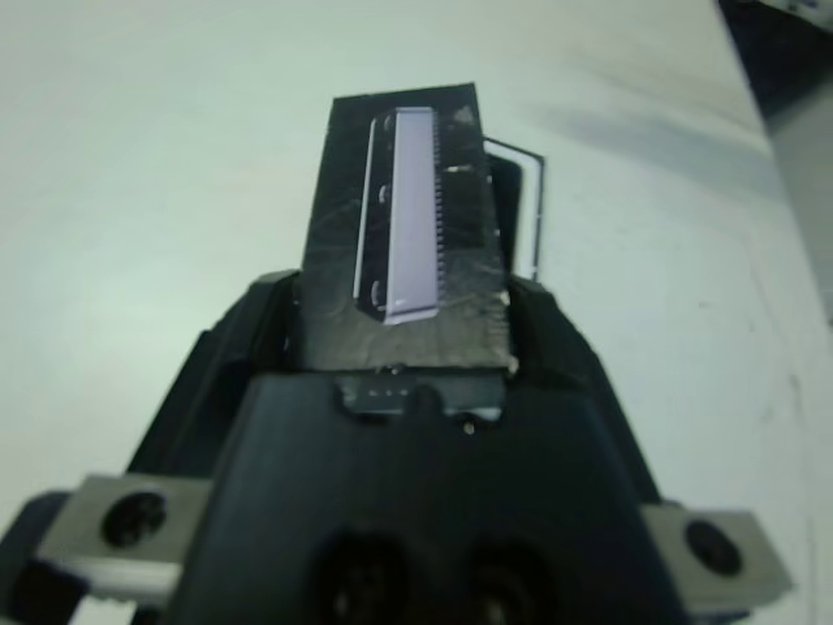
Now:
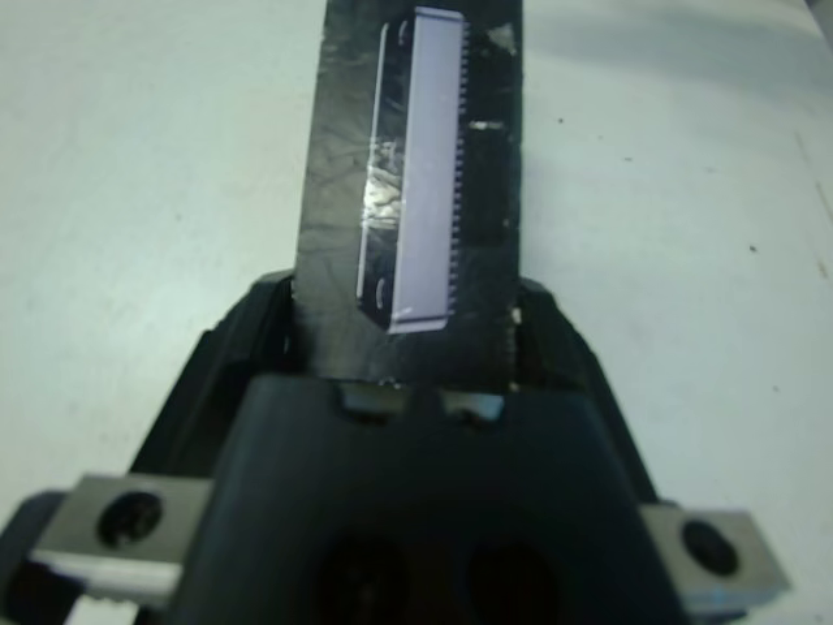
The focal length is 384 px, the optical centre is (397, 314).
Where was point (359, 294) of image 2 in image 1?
moved
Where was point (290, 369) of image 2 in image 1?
on the gripper
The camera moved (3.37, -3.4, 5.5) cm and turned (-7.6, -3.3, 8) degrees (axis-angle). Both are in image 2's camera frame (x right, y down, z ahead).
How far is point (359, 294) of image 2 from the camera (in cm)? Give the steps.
Match in image 1: it moved, so can't triangulate
Depth by eye: about 9.6 cm
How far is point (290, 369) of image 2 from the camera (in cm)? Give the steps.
Match in image 1: it moves with the camera, so can't triangulate
Depth by eye: about 9.4 cm
